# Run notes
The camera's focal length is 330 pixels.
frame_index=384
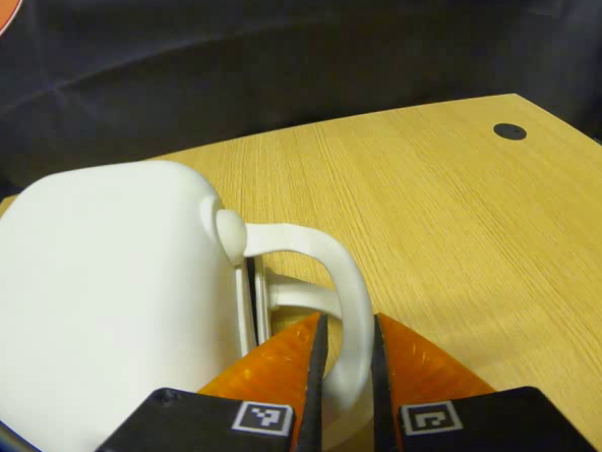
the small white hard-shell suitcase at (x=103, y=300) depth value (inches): 5.2
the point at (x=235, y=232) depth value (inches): 6.7
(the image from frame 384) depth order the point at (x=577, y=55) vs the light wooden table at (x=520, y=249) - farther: point at (x=577, y=55)
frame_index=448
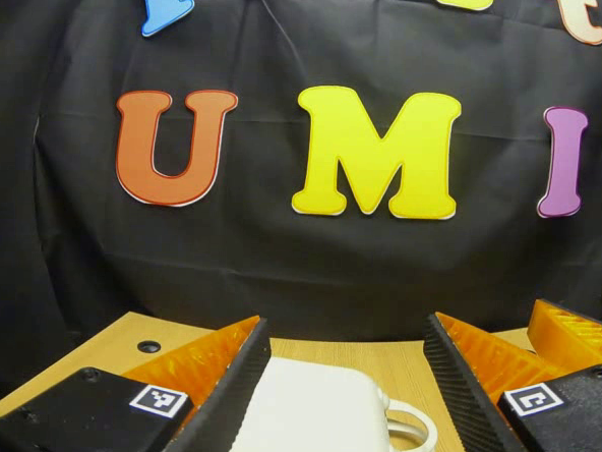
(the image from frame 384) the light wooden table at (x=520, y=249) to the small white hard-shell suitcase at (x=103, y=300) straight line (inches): 12.6
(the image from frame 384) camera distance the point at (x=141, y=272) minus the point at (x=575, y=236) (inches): -4.0
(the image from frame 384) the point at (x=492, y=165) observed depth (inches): 13.5
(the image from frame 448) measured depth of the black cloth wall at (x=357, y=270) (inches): 25.2
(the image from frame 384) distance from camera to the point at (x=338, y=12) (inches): 13.3
